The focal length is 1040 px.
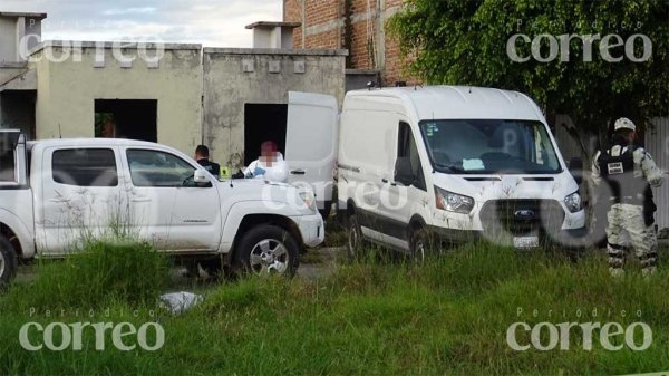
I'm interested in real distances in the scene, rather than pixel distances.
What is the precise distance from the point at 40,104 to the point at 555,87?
10647 mm

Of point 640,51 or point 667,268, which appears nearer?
point 667,268

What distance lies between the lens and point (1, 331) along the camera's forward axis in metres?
8.11

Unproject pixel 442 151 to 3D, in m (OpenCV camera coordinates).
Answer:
(1.36, -0.46, 13.08)

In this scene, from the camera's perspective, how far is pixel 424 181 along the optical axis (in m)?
12.9

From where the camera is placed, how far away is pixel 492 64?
16391 millimetres

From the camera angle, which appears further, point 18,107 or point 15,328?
point 18,107

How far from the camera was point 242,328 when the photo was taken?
9438mm

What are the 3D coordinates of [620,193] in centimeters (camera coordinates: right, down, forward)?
(333, 6, 1205)

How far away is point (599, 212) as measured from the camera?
42.8ft

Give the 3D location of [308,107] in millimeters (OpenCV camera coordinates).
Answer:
(-433, -1328, 17141)

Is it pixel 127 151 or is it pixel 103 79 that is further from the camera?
pixel 103 79

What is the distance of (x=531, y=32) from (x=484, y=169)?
4.05 meters

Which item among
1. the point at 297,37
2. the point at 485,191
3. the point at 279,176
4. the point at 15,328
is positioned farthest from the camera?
the point at 297,37

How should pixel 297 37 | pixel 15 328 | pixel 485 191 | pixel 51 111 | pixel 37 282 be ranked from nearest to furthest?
pixel 15 328 → pixel 37 282 → pixel 485 191 → pixel 51 111 → pixel 297 37

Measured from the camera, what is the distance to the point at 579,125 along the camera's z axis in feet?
58.7

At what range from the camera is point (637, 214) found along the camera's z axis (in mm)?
11984

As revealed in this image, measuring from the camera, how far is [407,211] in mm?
13312

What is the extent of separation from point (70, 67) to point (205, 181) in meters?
8.76

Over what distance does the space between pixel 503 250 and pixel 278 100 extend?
11034 mm

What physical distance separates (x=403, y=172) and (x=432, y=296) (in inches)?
130

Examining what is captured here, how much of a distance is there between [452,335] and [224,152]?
41.2ft

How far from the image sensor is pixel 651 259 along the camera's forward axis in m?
11.9
